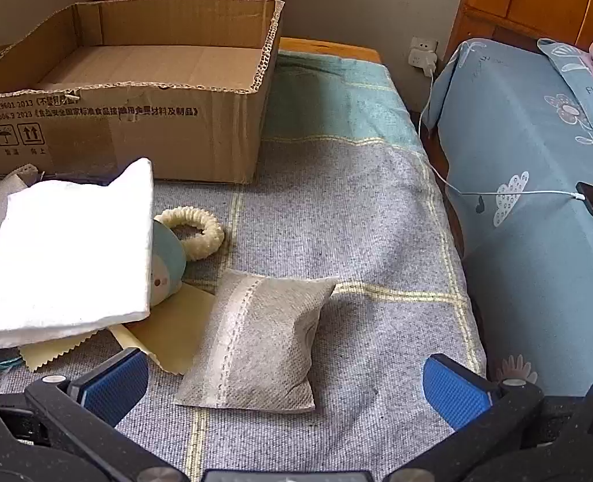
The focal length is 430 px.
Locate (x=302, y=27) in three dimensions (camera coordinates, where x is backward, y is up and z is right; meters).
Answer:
(-1.196, 0.654, 0.022)

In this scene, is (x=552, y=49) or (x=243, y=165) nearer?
(x=243, y=165)

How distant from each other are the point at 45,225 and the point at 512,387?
0.229m

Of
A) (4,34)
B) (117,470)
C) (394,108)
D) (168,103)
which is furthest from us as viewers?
(4,34)

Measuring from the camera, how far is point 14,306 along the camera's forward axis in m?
0.182

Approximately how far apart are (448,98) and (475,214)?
407mm

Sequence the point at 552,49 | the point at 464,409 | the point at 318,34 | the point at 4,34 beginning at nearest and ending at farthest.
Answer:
the point at 464,409 → the point at 4,34 → the point at 552,49 → the point at 318,34

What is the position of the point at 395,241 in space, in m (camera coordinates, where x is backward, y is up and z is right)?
(-0.271, 0.000, 0.064)

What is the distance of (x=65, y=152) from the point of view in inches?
10.61

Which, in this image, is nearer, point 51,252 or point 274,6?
point 51,252

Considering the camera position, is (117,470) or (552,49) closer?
(117,470)

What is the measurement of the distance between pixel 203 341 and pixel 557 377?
533 millimetres

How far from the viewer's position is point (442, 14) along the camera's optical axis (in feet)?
3.754

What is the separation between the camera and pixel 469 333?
0.239 m

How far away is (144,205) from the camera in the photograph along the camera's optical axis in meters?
0.207

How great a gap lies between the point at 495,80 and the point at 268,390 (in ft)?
2.937

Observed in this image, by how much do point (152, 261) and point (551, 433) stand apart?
6.96 inches

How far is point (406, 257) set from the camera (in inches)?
10.57

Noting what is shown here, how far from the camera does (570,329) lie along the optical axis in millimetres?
501

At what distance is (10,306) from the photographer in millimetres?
182

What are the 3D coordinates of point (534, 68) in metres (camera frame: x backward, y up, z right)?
(-0.904, 0.441, 0.603)

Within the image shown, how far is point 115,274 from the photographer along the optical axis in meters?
0.185

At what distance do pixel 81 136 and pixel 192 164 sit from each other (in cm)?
8.1
